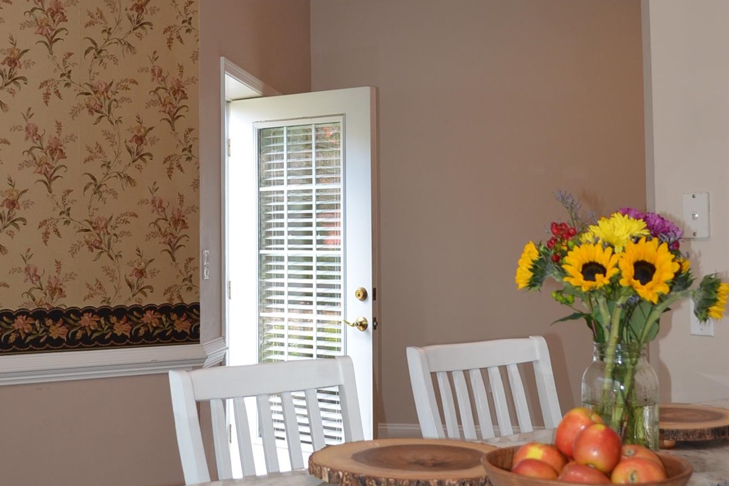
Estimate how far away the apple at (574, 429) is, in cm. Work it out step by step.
Endpoints: (589, 408), (558, 450)
Real size ≈ 6.8 cm
Size in the image = sqrt((589 - 558)^2 + (450 - 408)^2) = 52 px
Focal length ≈ 1030 px
Distance = focal length * real size / size in the image = 1030 * 6.8 / 52 = 134.7 cm
